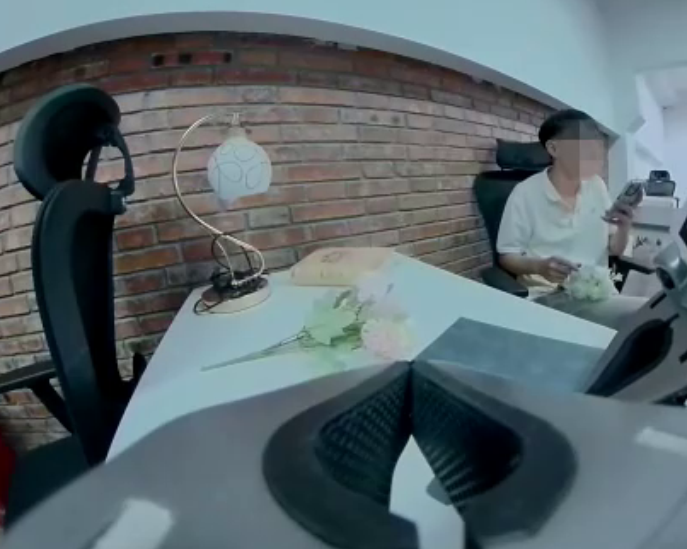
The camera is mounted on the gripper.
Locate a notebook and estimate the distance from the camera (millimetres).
x=520, y=355, 264 millimeters

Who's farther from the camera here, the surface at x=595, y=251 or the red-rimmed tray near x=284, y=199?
red-rimmed tray not visible

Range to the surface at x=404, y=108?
773 millimeters

